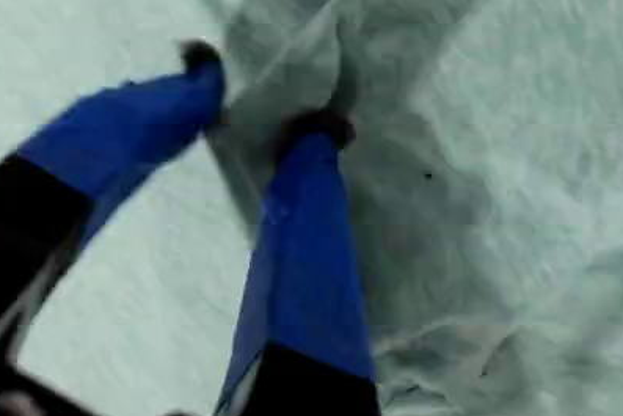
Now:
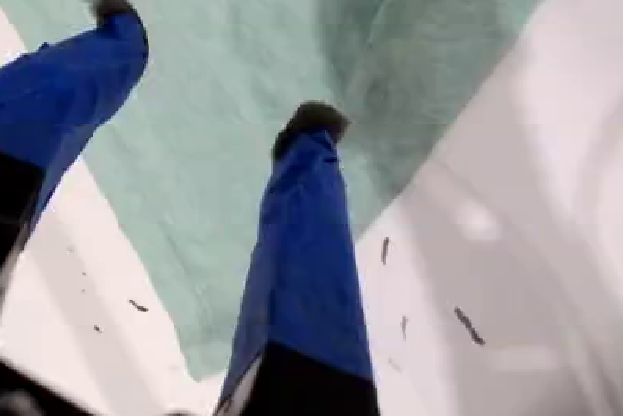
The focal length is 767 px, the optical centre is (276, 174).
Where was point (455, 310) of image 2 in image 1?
out of view
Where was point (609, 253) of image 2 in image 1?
out of view
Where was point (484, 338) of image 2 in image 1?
out of view
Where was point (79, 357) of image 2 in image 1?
out of view
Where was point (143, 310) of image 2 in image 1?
out of view
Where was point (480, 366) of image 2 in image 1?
out of view
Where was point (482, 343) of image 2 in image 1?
out of view
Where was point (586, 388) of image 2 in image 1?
out of view
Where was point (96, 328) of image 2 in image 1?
out of view
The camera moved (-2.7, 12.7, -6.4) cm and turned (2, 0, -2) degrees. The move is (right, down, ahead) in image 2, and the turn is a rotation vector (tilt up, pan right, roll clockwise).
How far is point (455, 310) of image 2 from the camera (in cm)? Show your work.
Same point in image 1: out of view, so can't triangulate
Estimated depth ≈ 29.6 cm
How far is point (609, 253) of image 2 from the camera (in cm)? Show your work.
Same point in image 1: out of view, so can't triangulate
Estimated depth ≈ 26.3 cm
